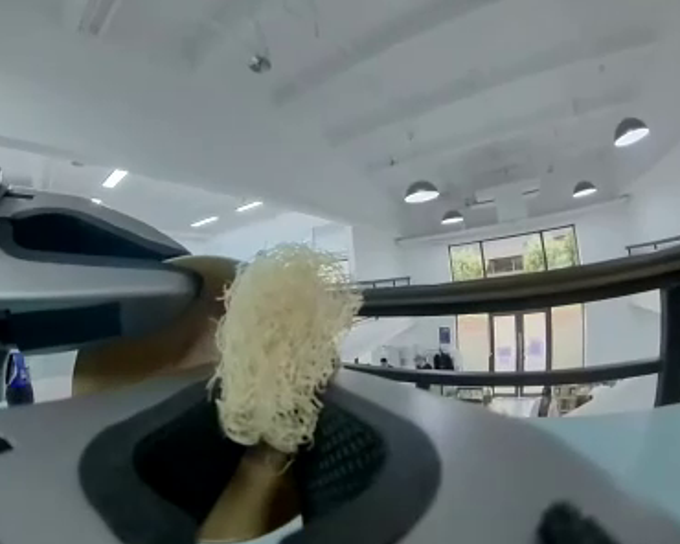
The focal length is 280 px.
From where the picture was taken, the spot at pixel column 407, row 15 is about 235 centimetres away.
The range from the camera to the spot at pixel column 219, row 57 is 241 centimetres.
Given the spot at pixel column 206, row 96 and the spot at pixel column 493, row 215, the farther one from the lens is the spot at pixel column 493, row 215.
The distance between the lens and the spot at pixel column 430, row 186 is 396 centimetres.
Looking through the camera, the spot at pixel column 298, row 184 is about 437 centimetres away.
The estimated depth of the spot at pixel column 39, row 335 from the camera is 6 centimetres.
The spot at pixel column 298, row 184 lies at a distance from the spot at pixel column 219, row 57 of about 230 centimetres.
